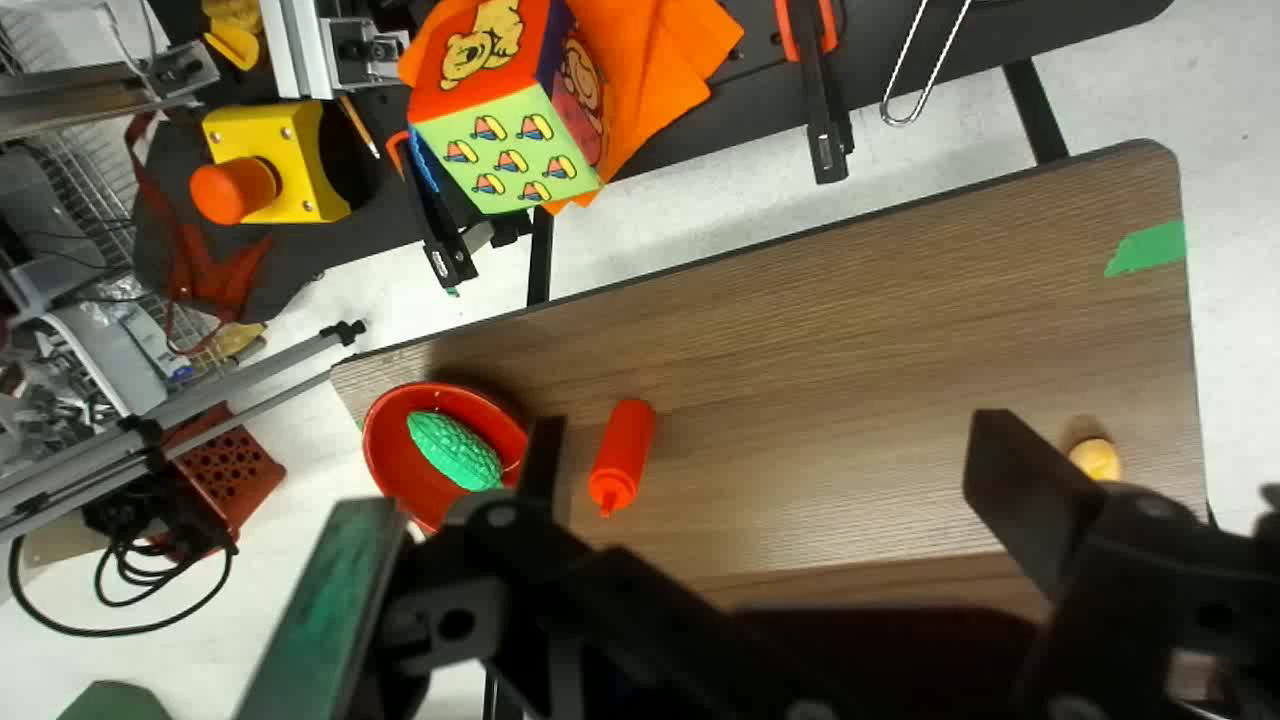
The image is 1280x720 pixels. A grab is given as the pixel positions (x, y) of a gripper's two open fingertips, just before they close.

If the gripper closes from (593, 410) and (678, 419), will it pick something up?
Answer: No

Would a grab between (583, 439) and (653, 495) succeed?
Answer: Yes

